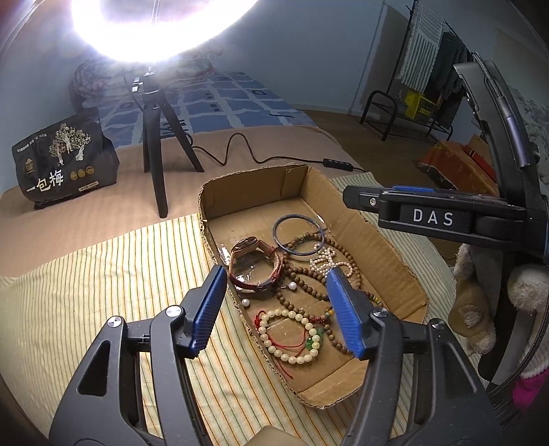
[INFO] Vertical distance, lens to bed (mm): 223
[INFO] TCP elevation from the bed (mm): 106
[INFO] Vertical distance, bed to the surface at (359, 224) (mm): 53
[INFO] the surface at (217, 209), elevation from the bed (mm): 21
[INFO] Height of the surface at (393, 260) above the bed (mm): 56
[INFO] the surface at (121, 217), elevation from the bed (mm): 0
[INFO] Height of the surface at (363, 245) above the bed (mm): 36
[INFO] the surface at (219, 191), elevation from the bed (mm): 47
